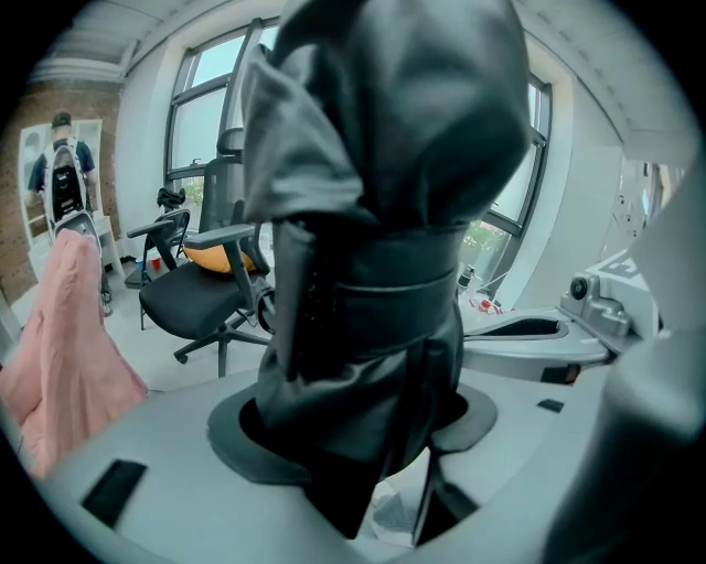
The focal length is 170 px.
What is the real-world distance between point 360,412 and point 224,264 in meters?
0.84

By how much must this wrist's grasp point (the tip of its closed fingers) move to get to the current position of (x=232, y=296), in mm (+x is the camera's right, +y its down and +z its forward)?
(-477, 6, 453)

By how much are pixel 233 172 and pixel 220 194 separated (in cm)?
13.2

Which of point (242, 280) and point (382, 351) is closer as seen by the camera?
point (382, 351)

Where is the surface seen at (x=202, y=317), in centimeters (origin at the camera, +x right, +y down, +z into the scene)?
(-50.8, 12.3, 44.3)

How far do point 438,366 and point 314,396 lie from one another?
56 mm

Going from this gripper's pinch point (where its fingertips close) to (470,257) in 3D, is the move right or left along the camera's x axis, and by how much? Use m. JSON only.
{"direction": "right", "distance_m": 1.032}

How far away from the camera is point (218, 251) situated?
644mm

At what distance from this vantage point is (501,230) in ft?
3.73

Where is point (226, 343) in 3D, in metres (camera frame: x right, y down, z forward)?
(-0.709, 0.347, 0.773)

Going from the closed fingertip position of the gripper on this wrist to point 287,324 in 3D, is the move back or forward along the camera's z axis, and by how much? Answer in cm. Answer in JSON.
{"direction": "back", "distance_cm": 4.9}

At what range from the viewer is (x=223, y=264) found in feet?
2.12

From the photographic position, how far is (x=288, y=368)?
6.4cm

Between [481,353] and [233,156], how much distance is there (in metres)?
1.12

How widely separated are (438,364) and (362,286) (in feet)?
0.17

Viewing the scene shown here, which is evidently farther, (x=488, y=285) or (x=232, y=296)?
(x=488, y=285)

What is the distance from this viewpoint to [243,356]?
0.83 m

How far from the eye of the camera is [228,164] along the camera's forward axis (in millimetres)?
633

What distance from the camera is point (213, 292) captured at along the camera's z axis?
1.807 ft

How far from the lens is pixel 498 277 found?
1.25 m

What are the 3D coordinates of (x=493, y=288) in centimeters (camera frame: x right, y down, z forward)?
(129.1, 6.0, 126.5)

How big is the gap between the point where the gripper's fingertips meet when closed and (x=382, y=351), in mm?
51

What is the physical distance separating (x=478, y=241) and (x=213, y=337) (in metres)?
2.03

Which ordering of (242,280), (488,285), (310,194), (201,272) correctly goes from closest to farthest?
1. (310,194)
2. (242,280)
3. (201,272)
4. (488,285)

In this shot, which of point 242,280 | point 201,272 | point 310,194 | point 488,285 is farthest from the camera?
point 488,285

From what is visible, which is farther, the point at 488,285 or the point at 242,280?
the point at 488,285

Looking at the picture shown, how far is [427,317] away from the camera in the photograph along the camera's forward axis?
0.07 m
